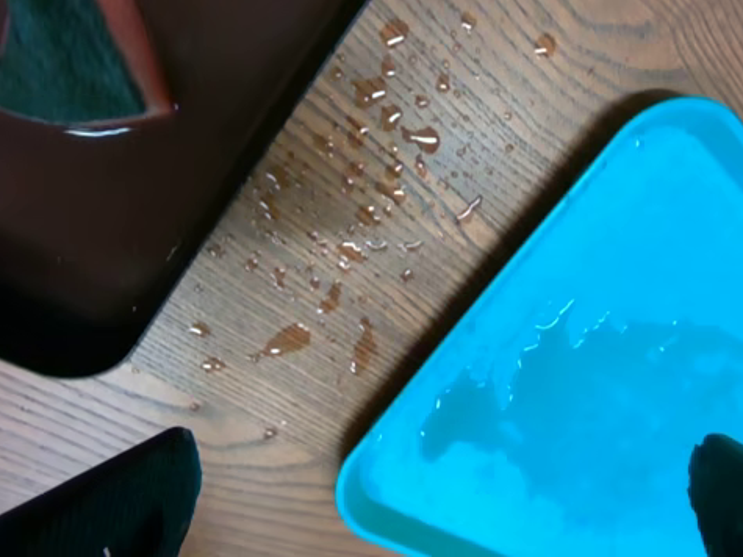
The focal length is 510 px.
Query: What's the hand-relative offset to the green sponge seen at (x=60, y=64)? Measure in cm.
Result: 12.5 cm to the left / 6.2 cm up / 10.7 cm forward.
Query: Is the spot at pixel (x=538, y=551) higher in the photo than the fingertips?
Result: No.
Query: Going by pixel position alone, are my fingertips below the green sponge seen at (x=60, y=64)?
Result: Yes.
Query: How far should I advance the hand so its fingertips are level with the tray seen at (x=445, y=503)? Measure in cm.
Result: 15.1 cm.
